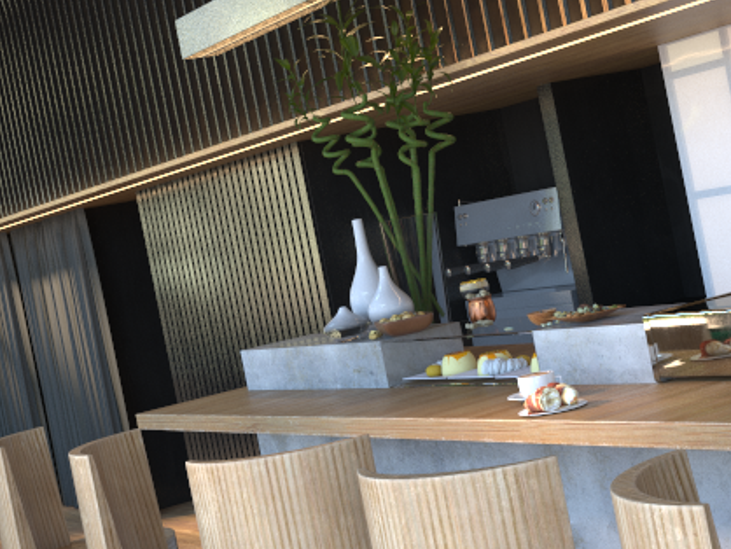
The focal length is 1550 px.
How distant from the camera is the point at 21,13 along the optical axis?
28.9 feet

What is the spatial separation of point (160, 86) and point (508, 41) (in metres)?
2.73

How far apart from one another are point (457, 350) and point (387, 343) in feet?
1.26

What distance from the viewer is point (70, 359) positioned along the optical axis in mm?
10499

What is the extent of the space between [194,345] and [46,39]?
75.2 inches

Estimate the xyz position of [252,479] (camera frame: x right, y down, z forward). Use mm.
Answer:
(-249, 451, 3420)

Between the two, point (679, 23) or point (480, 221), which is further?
point (480, 221)

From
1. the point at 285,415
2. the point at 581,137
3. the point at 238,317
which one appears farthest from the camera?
the point at 238,317

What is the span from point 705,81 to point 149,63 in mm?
2858

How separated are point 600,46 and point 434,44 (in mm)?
626

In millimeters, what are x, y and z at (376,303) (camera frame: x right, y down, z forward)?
(36, 94, 5097)

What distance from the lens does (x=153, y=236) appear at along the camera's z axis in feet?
29.8

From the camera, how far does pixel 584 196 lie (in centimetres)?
688

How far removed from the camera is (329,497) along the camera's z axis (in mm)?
3409

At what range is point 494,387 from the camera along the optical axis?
4.42 meters

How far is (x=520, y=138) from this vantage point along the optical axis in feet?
26.1

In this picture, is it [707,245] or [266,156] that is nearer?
[707,245]

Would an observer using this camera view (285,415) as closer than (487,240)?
Yes

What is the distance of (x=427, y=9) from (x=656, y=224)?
81.0 inches

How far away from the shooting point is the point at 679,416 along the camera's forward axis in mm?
3276

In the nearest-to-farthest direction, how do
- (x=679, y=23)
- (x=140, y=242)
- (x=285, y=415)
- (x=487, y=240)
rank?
(x=285, y=415) < (x=679, y=23) < (x=487, y=240) < (x=140, y=242)

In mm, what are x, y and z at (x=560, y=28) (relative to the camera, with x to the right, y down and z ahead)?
(598, -758, 4787)

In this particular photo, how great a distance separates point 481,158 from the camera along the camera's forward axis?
26.1 ft
